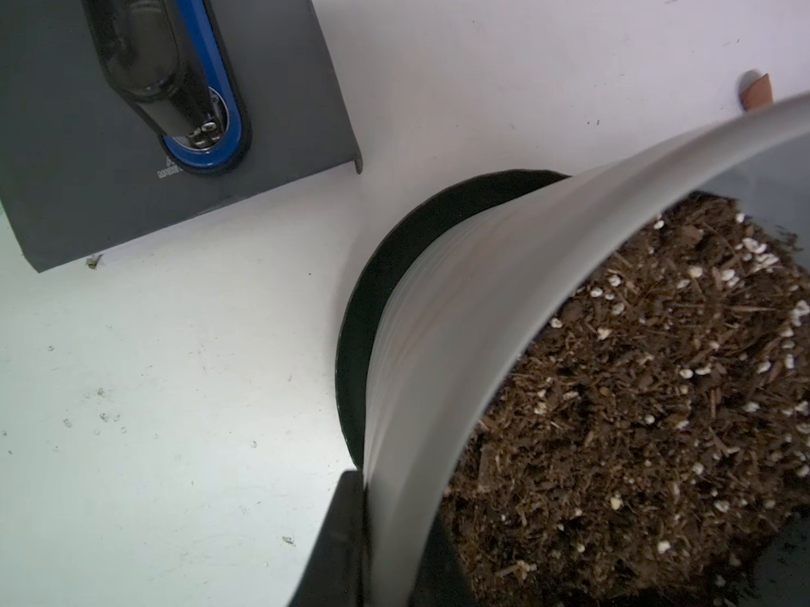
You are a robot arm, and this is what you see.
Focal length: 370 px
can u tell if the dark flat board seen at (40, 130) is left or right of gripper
Left.

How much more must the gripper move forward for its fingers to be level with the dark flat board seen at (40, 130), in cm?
Roughly 12.2 cm.

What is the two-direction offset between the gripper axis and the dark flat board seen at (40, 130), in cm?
Left by 16.3 cm; up by 7.0 cm.

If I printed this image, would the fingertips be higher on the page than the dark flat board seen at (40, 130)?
No.

